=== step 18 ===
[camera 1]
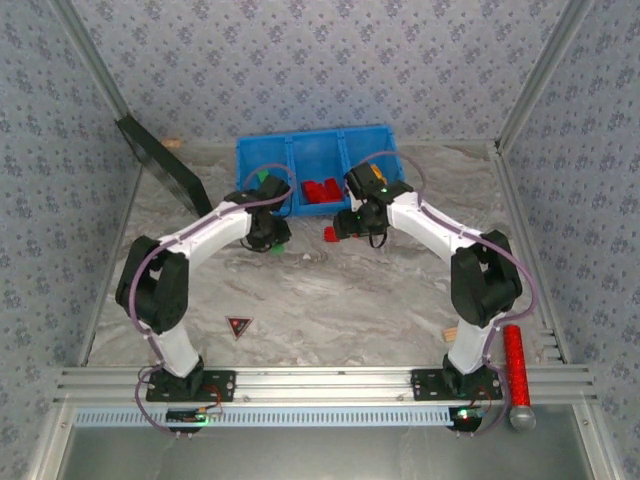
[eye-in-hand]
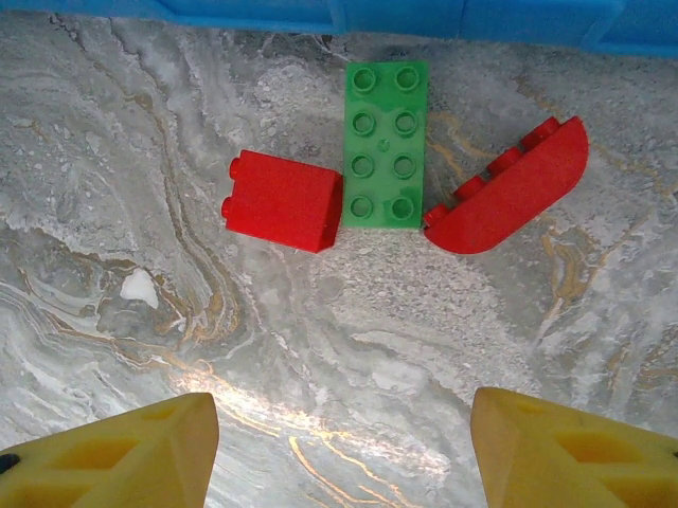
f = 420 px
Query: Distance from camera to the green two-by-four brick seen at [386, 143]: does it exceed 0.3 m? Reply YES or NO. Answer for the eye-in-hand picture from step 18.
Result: NO
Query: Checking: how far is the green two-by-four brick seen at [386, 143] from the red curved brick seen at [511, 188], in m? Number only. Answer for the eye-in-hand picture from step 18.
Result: 0.049
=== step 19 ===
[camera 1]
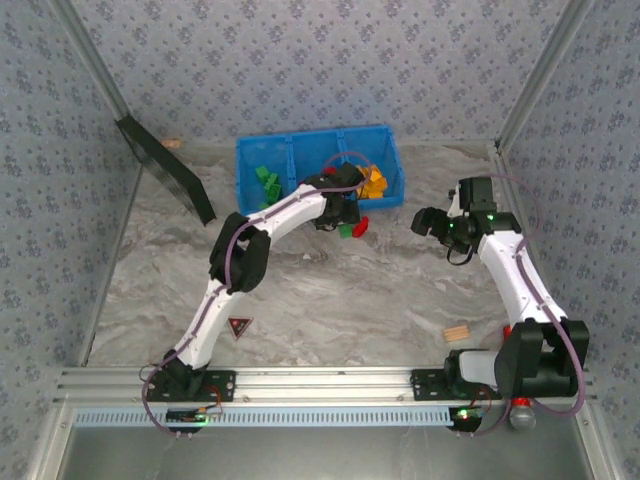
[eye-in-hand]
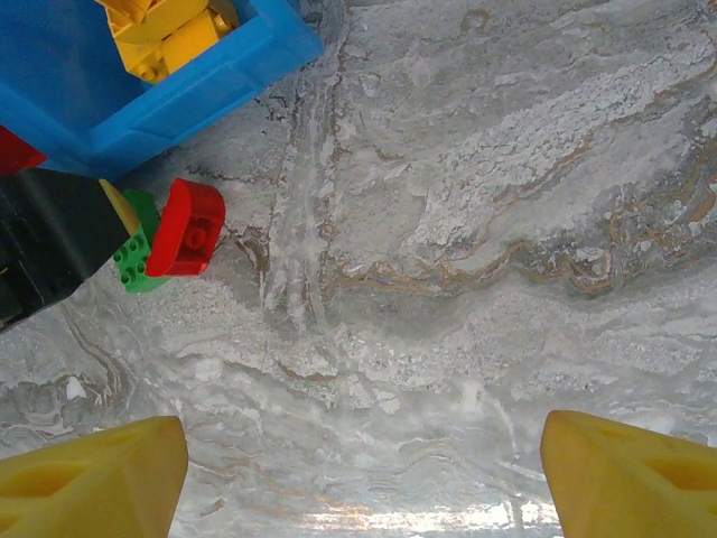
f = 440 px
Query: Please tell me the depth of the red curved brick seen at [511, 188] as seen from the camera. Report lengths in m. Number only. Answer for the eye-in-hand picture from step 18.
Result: 0.141
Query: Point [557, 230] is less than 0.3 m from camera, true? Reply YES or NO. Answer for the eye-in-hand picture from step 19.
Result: YES
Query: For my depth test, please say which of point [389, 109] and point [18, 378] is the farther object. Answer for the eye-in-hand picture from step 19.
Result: point [18, 378]
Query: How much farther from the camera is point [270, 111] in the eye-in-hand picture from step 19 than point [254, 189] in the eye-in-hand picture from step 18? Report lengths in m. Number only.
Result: 0.113
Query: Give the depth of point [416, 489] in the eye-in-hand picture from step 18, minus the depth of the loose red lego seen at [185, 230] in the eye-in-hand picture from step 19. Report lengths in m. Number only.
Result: -0.073
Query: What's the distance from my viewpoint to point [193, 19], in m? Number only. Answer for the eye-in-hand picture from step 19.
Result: 0.247
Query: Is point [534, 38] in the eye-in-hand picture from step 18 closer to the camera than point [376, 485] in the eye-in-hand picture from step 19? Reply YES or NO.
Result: YES
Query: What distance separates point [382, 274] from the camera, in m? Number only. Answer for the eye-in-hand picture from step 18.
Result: 0.184
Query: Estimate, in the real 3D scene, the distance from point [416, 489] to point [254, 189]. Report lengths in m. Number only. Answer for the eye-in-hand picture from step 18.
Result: 0.154
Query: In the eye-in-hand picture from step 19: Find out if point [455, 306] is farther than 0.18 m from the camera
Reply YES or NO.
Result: YES
